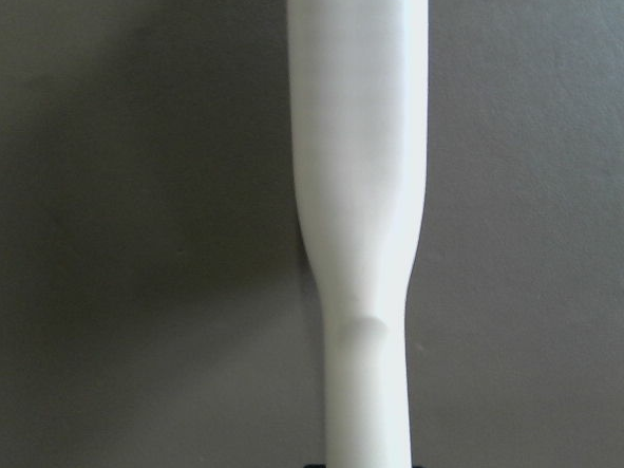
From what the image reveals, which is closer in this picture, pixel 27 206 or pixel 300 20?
pixel 300 20

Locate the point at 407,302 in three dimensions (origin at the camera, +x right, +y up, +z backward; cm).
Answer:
(4.0, -2.9, -20.5)

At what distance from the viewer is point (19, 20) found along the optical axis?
0.199 m

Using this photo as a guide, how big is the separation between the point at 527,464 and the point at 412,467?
0.371ft

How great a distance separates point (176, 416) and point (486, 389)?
0.133 m

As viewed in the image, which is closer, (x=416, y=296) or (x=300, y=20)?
(x=300, y=20)

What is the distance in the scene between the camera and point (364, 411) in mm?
115

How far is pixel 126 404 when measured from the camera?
21.3 centimetres

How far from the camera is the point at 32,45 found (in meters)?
0.200

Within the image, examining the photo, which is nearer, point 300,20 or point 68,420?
point 300,20

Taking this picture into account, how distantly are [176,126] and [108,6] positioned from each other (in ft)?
0.179

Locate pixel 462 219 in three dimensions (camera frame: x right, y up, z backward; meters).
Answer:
(0.063, 0.006, -0.201)

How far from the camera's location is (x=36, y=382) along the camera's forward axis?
8.38 inches

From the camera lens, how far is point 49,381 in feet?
0.698

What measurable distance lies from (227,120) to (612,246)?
0.550 feet

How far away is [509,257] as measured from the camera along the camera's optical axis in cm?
20.2

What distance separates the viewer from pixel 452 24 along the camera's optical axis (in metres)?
0.194

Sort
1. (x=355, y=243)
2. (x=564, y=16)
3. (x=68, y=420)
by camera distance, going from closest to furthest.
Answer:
(x=355, y=243) → (x=564, y=16) → (x=68, y=420)

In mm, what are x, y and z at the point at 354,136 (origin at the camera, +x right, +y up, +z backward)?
(10, 24, -120)

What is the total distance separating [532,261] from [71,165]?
196 mm

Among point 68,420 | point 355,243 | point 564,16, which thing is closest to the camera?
point 355,243

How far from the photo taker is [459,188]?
20.0 cm

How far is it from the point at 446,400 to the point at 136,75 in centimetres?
18.7
